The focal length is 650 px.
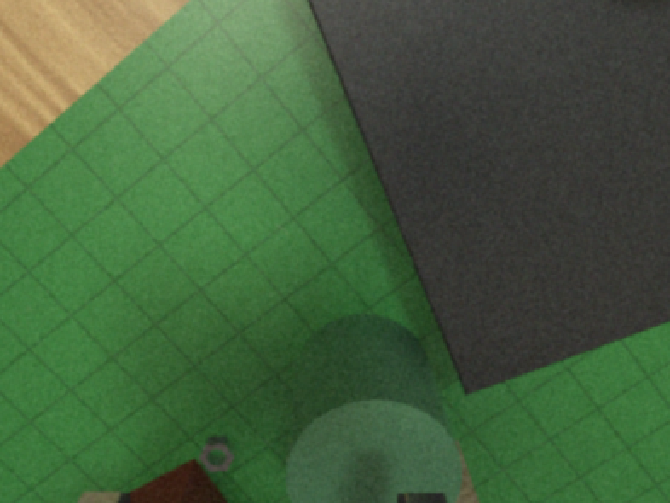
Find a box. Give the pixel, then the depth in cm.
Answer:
[575, 84], 15.1 cm

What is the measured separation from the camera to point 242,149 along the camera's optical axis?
0.183 m

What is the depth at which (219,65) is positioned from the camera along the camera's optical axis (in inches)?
6.91

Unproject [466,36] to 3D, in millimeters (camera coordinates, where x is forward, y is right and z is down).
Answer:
(147, 30, -49)

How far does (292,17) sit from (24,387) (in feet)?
0.458

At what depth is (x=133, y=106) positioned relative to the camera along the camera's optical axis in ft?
0.585

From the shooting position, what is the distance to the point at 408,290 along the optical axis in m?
0.196

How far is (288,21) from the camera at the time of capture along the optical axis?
172 millimetres

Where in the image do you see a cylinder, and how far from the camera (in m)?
(365, 432), 0.154 m

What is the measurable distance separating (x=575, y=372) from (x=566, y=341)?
4.0cm

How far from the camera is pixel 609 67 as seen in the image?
0.491ft

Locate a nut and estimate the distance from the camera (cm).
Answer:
(217, 445), 20.6 cm

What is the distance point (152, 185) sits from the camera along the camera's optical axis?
0.185 meters

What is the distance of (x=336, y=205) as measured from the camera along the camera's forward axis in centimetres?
18.8

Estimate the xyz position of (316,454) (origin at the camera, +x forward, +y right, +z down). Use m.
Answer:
(0.155, -0.004, 0.048)
